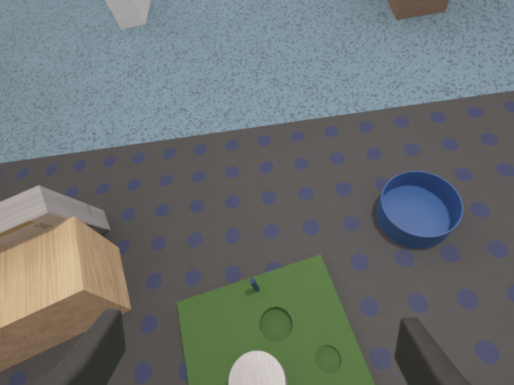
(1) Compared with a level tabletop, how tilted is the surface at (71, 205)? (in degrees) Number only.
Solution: 90
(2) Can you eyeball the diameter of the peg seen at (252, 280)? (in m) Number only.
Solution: 0.005
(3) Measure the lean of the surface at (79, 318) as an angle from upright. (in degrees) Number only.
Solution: 0
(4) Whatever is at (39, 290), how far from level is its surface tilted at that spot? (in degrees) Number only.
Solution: 0
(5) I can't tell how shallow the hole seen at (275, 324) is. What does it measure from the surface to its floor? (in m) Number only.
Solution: 0.007
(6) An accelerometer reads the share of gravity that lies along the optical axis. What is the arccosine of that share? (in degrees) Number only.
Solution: 32
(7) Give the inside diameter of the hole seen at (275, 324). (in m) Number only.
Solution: 0.030
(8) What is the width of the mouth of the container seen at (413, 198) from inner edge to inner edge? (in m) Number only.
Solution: 0.069
